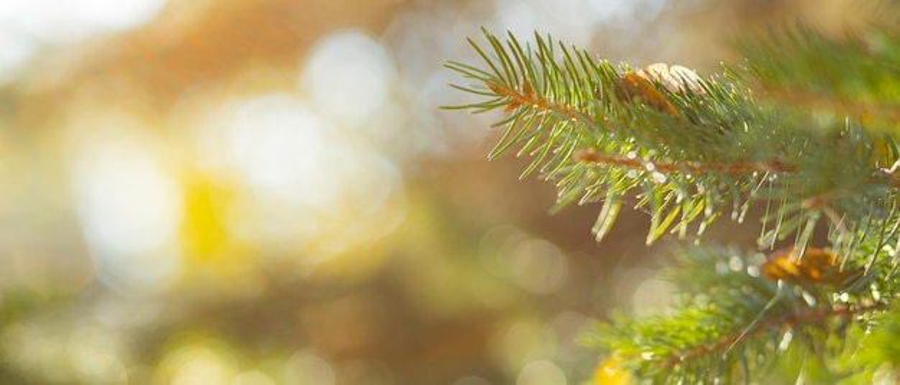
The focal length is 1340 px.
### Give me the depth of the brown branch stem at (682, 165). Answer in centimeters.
46.4

